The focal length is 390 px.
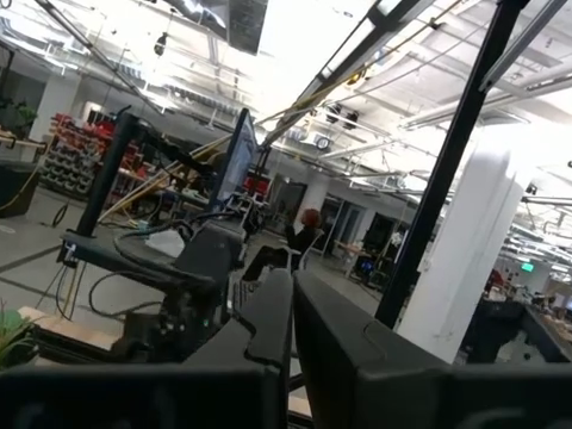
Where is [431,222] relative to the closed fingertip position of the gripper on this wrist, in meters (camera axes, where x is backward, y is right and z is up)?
(-0.698, 0.293, 0.004)

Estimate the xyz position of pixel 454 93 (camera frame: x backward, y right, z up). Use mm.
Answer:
(-4270, 1797, 1297)

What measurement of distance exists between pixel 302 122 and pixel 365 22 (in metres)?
3.055

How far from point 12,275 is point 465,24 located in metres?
4.149

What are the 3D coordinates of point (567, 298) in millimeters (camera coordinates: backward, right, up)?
(-4981, 3466, -1039)

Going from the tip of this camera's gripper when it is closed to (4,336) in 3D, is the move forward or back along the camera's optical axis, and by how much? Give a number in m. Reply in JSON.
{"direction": "forward", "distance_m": 0.379}

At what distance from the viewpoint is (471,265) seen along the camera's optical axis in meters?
3.870

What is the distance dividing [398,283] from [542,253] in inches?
209.72

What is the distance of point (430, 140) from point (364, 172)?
93.7 centimetres

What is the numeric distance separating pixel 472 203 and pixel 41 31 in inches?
217.75

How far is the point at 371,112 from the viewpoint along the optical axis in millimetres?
5303

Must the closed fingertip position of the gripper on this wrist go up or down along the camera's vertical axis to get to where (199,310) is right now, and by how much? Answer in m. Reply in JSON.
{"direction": "down", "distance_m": 0.093}

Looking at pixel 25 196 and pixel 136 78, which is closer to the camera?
pixel 25 196

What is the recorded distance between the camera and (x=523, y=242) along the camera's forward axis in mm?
5268

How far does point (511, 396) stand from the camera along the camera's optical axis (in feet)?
0.120

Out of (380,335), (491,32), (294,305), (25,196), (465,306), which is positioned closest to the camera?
(380,335)

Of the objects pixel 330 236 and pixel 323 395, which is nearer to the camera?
pixel 323 395

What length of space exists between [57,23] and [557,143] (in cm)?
587.7

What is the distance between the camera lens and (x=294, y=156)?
17.860ft

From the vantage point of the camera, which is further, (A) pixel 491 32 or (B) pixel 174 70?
(B) pixel 174 70

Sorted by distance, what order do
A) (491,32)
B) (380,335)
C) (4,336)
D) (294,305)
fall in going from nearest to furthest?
(380,335) < (294,305) < (4,336) < (491,32)

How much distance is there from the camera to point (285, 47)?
163.94 inches

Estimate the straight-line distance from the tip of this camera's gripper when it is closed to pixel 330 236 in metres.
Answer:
5.553

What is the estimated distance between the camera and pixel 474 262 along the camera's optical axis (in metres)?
3.893

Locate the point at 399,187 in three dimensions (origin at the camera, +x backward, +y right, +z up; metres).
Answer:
(-5.423, 1.547, 0.367)

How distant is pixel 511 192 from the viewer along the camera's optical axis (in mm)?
3857

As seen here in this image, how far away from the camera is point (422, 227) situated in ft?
2.650
